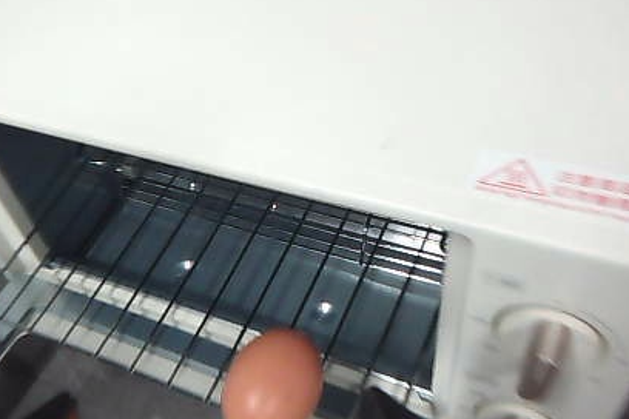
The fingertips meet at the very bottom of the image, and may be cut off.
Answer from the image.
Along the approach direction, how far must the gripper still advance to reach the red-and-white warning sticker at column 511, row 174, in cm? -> 12.3 centimeters
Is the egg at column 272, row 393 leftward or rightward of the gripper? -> right
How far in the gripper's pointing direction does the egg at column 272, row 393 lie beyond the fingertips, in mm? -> 173 millimeters
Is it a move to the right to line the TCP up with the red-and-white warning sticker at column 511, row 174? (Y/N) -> Y
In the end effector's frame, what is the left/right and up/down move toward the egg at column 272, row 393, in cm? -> right 2.5 centimeters; down 11.0 centimeters
